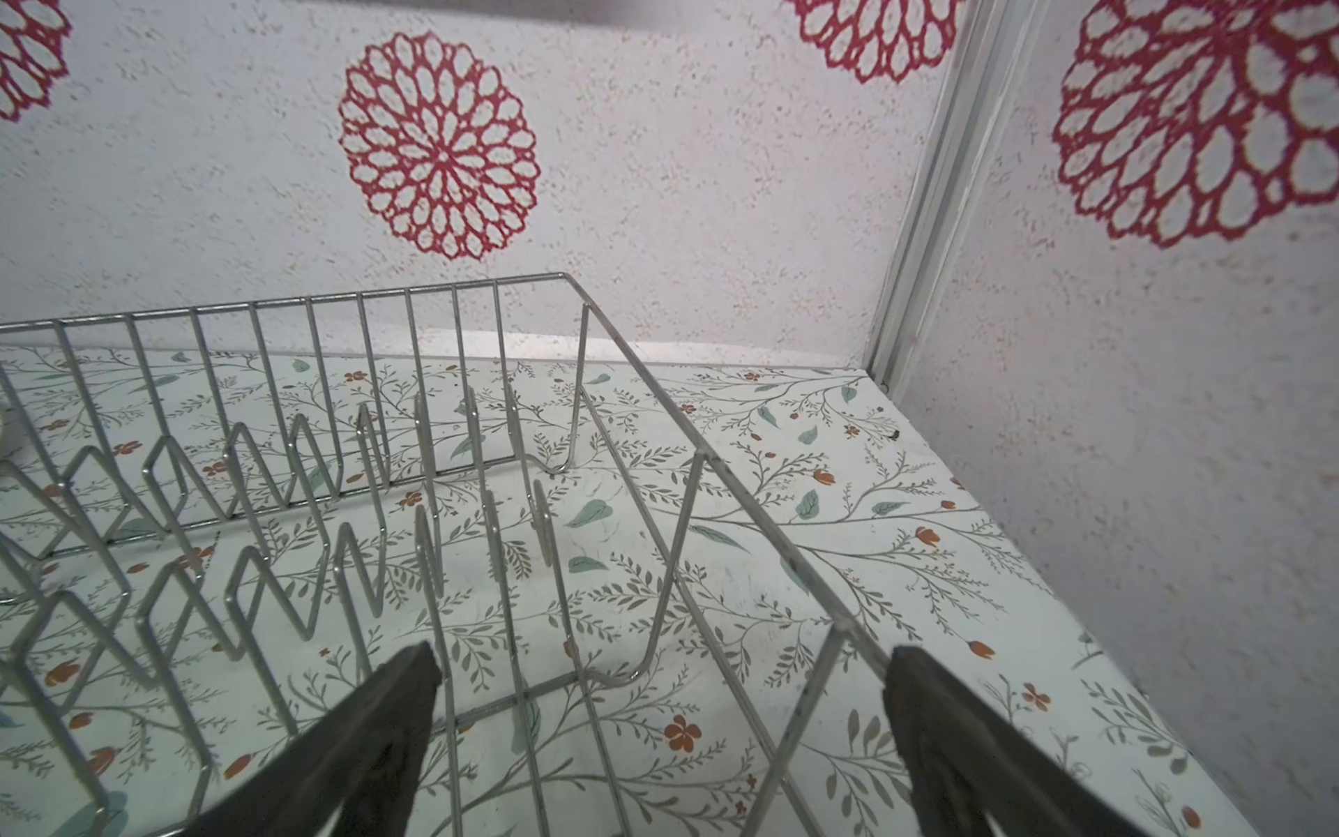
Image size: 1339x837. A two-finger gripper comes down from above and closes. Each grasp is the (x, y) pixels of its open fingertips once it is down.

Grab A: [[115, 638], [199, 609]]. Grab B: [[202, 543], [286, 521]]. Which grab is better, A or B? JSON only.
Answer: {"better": "A", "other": "misses"}

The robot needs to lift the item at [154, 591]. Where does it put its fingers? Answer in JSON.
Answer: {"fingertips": [[110, 661], [199, 625]]}

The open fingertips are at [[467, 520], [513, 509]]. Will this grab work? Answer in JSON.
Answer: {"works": true}

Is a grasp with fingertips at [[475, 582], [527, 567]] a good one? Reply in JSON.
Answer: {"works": false, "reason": "off_balance"}

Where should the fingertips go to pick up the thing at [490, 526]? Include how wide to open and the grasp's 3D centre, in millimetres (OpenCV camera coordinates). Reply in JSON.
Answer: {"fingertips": [[465, 518], [513, 506]], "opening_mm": 29, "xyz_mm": [-111, 62, 296]}

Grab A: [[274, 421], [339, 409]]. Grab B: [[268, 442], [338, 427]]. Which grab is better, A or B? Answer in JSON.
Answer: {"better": "B", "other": "misses"}

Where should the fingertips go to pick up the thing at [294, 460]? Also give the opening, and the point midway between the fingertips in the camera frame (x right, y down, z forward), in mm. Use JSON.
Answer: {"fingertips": [[267, 444], [336, 426]], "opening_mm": 41, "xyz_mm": [-260, 18, 336]}

